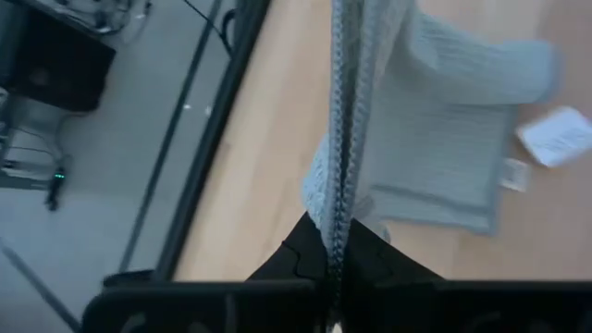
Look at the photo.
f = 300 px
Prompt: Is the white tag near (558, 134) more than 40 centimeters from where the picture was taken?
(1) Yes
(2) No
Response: (2)

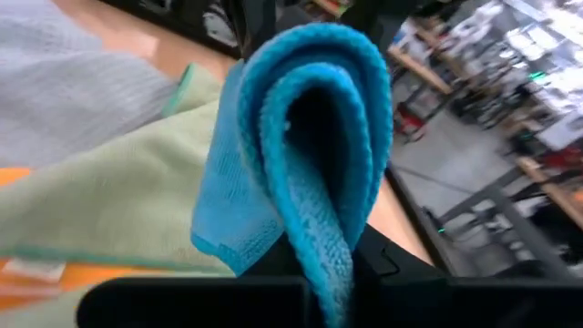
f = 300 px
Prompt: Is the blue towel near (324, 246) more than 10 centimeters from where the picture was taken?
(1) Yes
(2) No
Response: (2)

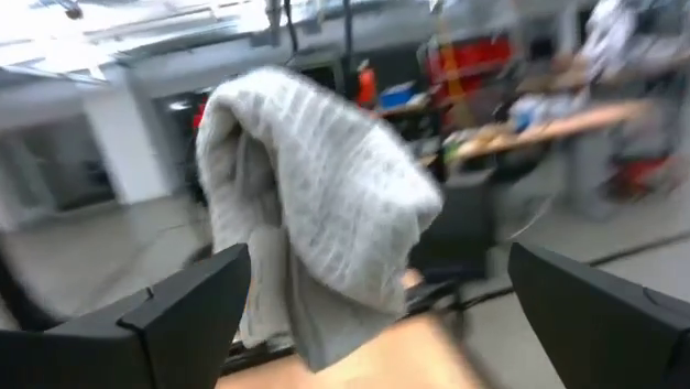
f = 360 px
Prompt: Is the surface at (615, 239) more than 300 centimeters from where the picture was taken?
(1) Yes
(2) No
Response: (2)

